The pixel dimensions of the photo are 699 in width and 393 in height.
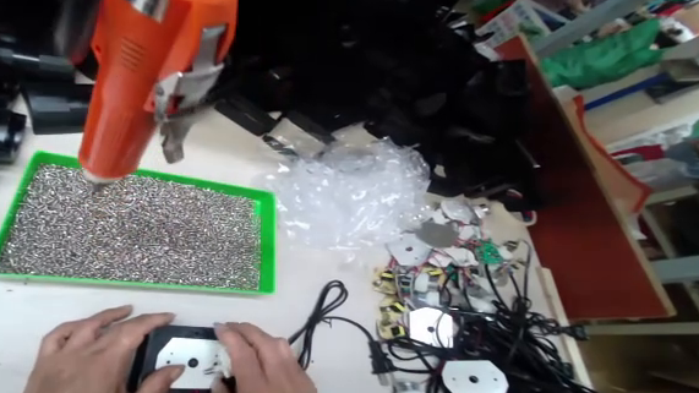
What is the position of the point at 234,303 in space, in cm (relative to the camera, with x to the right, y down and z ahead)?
(-11.8, 14.5, 38.7)

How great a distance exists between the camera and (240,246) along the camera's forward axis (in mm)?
400

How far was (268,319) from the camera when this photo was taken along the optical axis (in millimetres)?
398

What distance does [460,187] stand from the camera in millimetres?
741

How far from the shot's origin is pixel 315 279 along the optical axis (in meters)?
0.456

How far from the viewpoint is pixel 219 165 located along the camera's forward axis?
471 millimetres

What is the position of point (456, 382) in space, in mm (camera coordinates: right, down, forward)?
(109, 269, 475)

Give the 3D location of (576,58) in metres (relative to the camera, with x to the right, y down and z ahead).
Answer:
(1.555, -1.308, 3.210)

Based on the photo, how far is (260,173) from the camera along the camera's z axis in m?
0.475

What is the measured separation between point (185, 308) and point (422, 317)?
0.299 metres

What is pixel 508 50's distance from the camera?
1.010 m

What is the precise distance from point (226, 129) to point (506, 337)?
19.06 inches

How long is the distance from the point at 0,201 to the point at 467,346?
564 mm

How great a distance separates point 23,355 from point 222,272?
0.182 m

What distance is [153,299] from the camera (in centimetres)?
33.8

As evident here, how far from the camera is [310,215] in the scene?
0.458 metres
